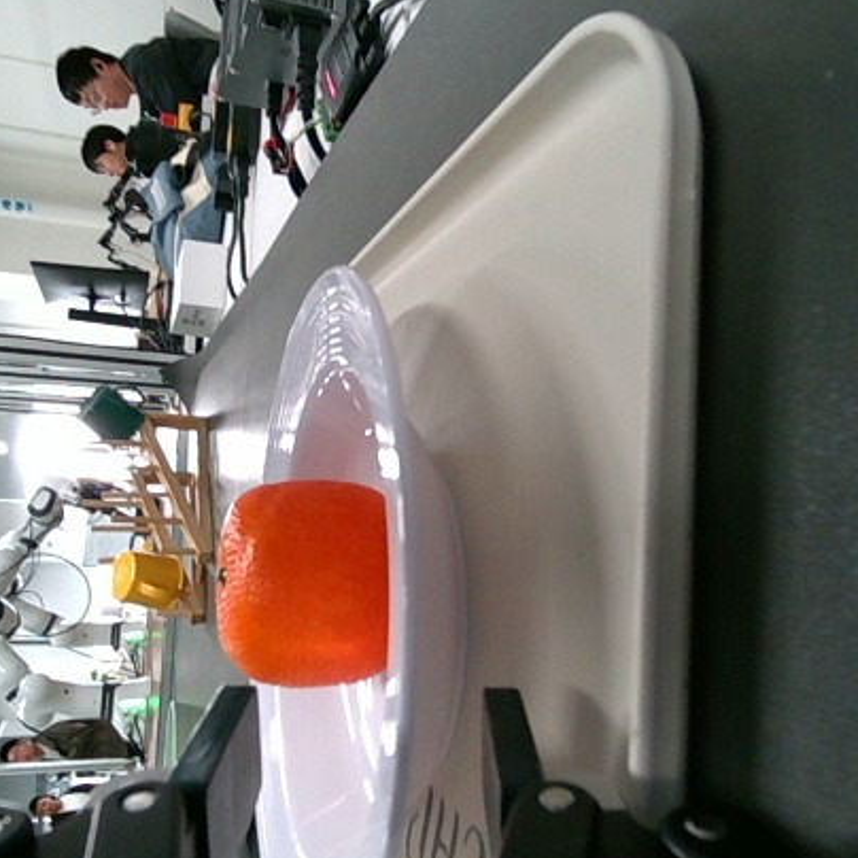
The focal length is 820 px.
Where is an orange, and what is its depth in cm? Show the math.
Location: (302, 595)
Edge pixels: (302, 481), (302, 684)
Size in the image = 684 - 481 = 203 px
True size ≈ 6.1 cm
Distance from the camera = focal length * true size / size in the image = 820 * 6.1 / 203 = 24.6 cm
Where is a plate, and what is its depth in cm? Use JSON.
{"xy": [353, 750], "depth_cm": 27.8}
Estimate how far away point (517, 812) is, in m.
0.113
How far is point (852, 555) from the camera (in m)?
0.102
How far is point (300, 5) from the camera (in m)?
0.452
